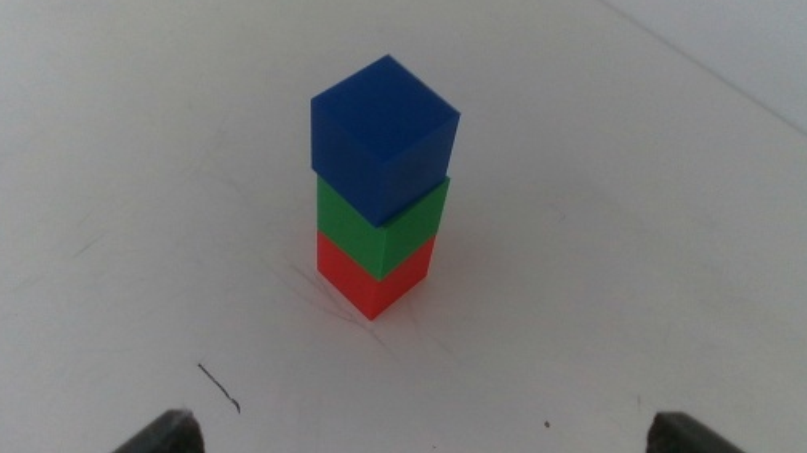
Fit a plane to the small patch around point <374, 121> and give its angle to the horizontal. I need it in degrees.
2
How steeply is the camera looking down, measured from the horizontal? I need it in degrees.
56
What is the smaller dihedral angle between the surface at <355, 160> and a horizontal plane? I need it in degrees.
90
